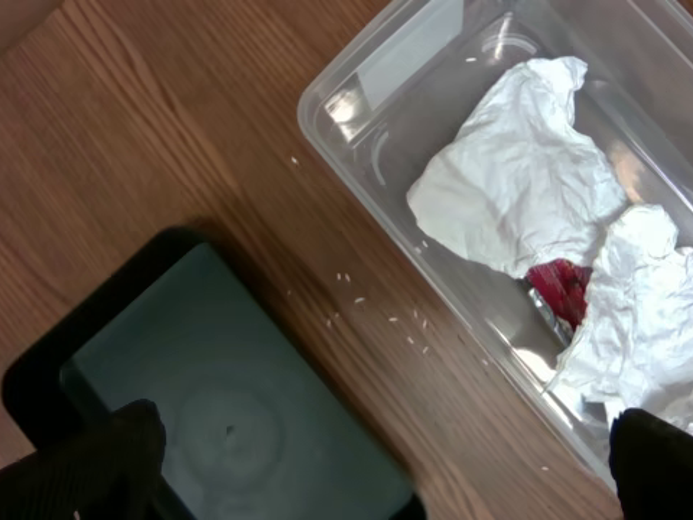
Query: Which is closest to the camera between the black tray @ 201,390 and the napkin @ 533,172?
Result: napkin
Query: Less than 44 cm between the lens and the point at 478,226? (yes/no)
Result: yes
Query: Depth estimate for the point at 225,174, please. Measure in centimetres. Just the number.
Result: 36.9
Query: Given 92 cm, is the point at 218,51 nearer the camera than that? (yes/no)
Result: yes
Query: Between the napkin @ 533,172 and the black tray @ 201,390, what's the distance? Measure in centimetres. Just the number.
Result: 28.7
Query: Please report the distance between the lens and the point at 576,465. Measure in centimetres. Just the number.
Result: 32.4
